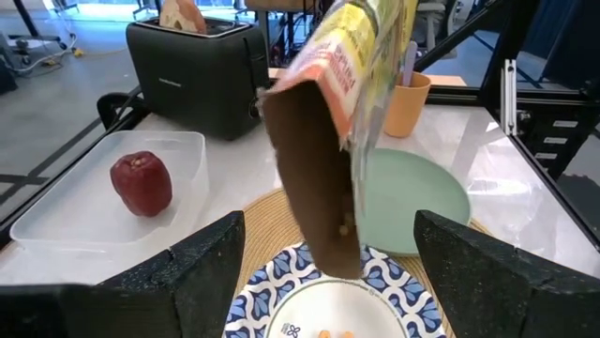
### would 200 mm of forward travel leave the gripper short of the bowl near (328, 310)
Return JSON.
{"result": false}

